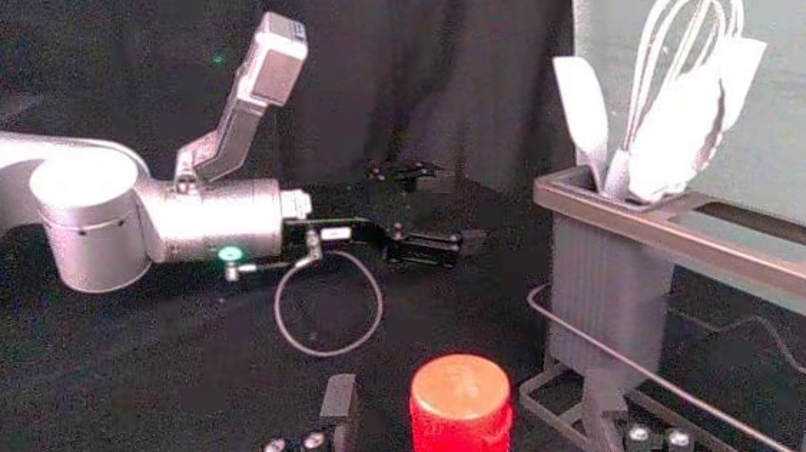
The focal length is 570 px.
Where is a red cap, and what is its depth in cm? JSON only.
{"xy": [461, 418], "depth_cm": 15.5}
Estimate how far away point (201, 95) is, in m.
0.792
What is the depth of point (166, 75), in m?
0.765
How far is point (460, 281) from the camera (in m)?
0.539
